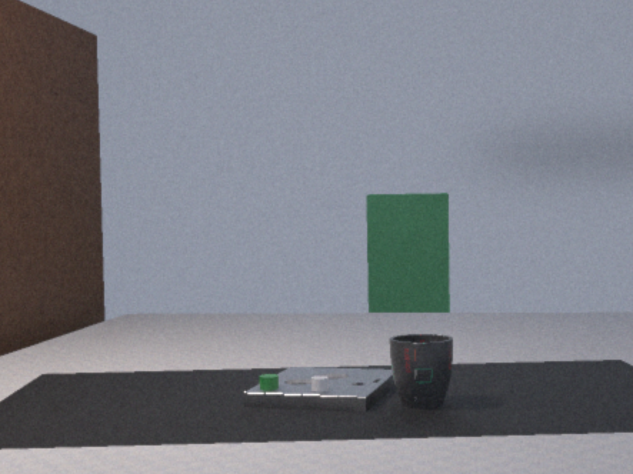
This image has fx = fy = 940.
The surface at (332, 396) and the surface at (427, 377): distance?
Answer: 9.0 cm
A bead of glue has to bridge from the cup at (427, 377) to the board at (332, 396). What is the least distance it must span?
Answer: 2.0 cm
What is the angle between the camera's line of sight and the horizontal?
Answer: 2 degrees
